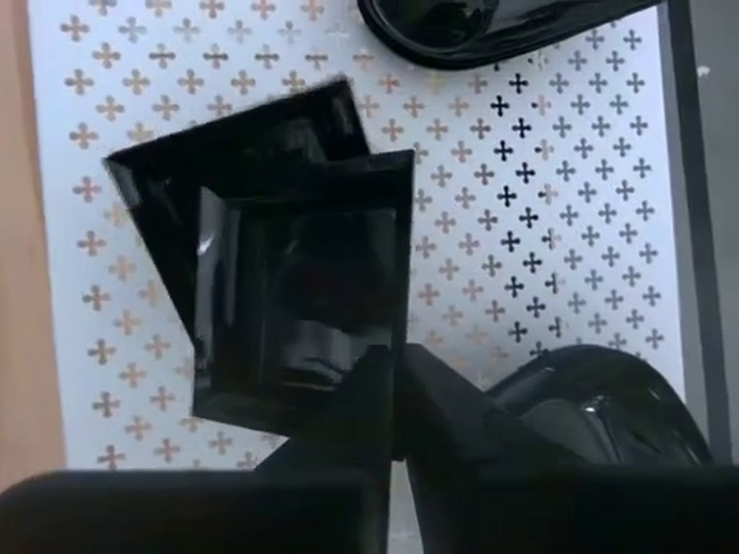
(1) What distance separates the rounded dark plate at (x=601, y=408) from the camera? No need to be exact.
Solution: 0.15 m.
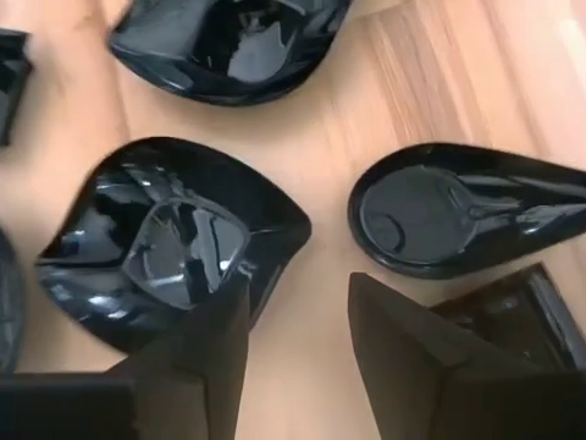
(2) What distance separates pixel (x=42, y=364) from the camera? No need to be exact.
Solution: 0.17 m.
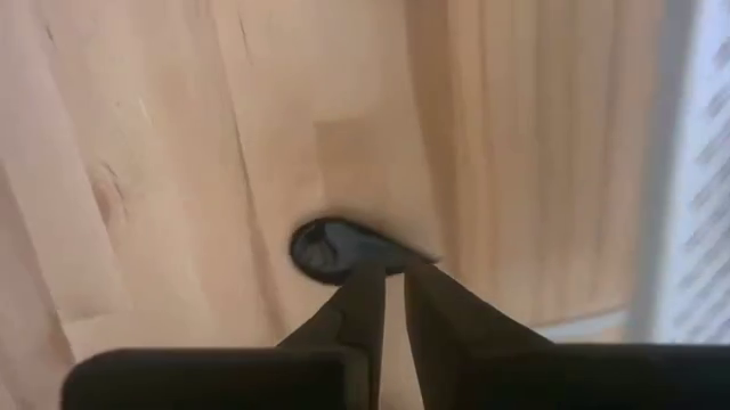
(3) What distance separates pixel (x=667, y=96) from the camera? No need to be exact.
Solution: 0.27 m.
